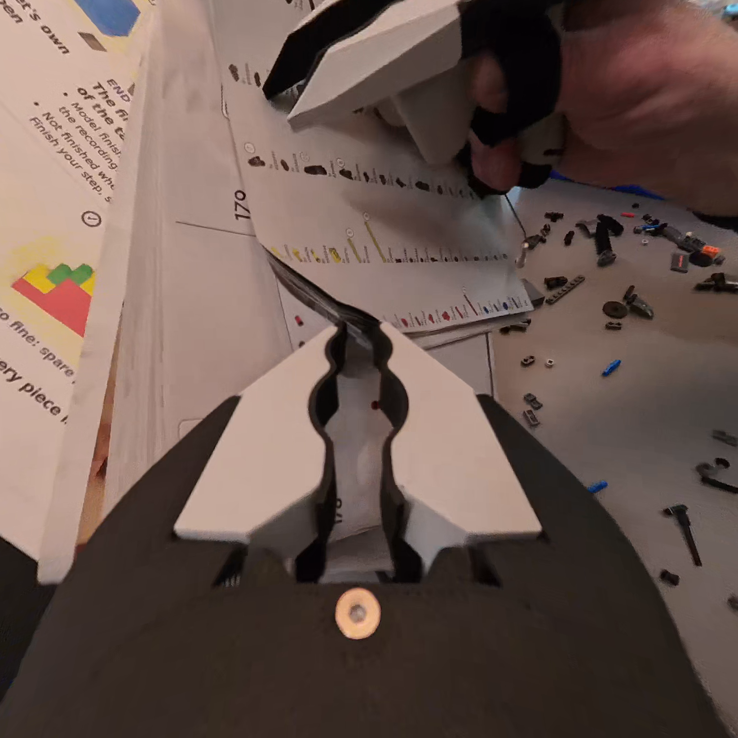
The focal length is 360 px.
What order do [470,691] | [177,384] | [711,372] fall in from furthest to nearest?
[711,372] → [177,384] → [470,691]

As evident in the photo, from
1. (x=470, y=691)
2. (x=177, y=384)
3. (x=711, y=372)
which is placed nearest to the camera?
(x=470, y=691)

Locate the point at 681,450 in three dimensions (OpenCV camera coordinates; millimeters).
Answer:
(268, 70, 319)

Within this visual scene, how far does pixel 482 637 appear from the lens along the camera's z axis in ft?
0.16

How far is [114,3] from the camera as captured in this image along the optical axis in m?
0.16

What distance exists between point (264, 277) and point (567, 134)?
17.4cm

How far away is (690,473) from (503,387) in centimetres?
15.9

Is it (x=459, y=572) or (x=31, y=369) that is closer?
(x=459, y=572)

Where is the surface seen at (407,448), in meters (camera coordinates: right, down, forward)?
(0.008, 0.017, 0.080)

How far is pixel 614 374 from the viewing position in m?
0.37

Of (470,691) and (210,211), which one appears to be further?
(210,211)

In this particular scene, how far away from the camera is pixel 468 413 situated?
8.9cm

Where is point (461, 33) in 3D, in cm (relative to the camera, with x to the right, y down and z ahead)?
(2.9, -10.7, 11.4)

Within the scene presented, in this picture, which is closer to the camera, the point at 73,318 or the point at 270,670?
the point at 270,670

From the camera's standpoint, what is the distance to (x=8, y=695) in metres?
0.04

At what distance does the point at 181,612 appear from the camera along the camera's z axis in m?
0.05

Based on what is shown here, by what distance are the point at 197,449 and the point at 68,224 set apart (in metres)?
0.13

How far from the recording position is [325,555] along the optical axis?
173mm

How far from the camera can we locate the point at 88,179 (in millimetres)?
149

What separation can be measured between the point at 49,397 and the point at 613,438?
0.40 m

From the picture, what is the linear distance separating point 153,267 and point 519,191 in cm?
59.1

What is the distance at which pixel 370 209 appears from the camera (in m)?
0.18

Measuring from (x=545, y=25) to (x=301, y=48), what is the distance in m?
0.09
